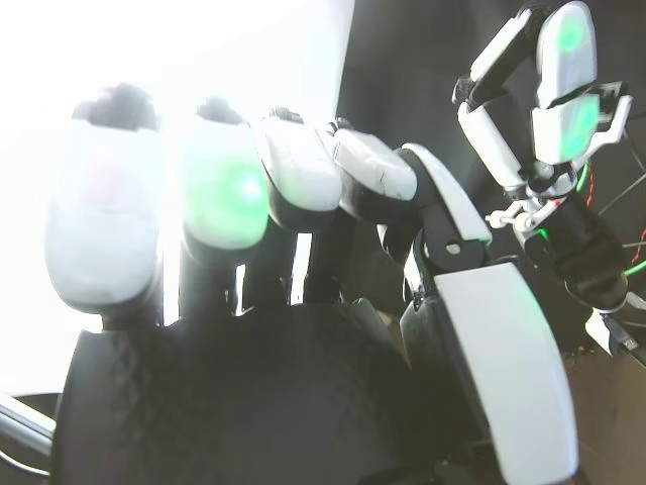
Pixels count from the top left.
From the camera, how far is the surface at (427, 124)? Answer: 79.5 centimetres
Depth to the surface at (421, 69), please. Answer: 73.2 centimetres
Looking at this photo, what's the depth of the surface at (445, 156)? Answer: 83.6 centimetres
How far are the surface at (427, 124) and the surface at (445, 156) from each other? Answer: 9.9 centimetres
